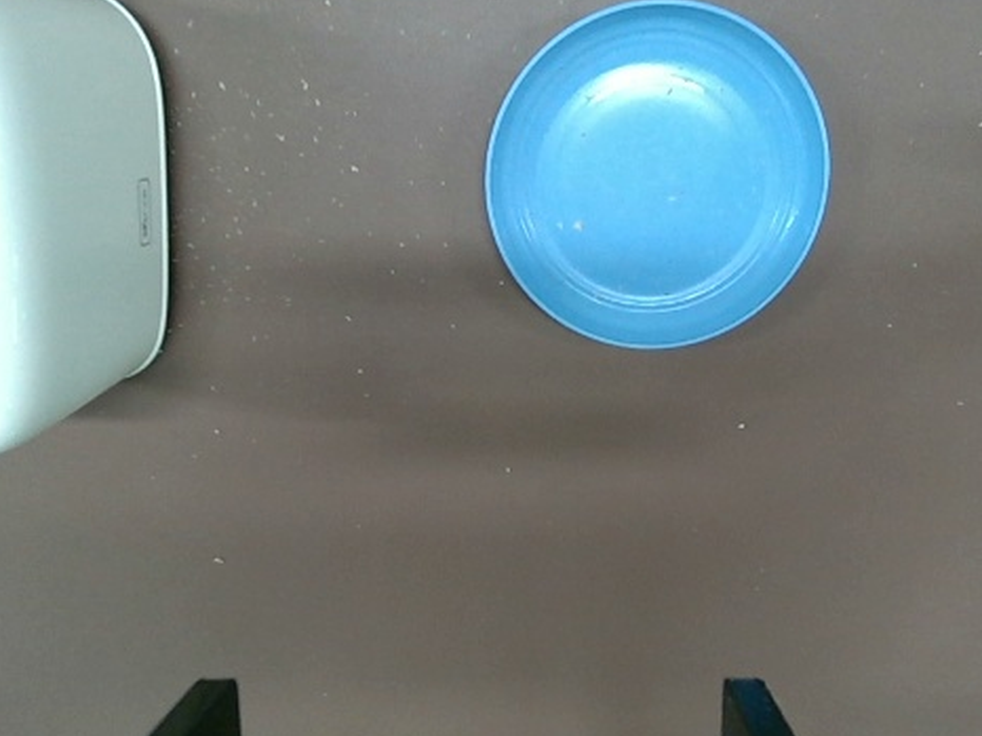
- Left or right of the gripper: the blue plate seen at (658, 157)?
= right
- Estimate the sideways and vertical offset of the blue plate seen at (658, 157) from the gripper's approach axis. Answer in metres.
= right 0.082, up 0.169
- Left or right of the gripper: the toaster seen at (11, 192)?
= left
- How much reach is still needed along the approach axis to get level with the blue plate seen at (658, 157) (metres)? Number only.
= 0.336
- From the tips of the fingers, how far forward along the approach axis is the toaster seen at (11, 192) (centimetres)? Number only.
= 19.1
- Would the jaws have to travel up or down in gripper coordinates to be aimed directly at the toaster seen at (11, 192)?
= up
